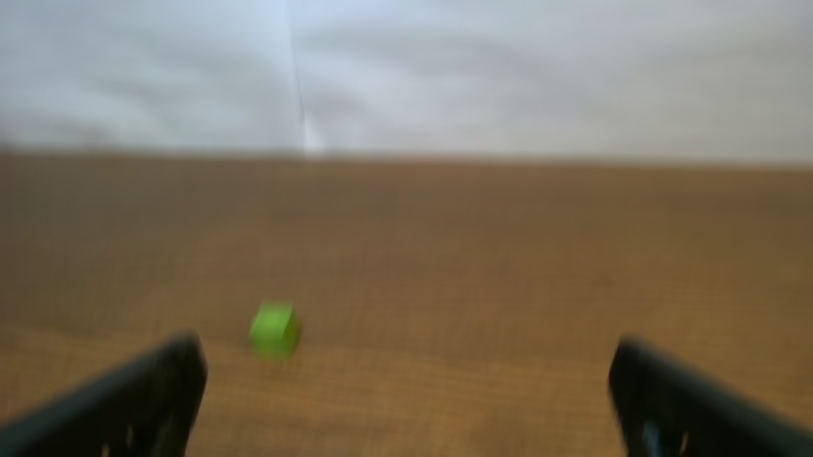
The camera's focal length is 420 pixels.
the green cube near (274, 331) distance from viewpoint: 305 millimetres.
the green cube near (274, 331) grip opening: 37 millimetres.
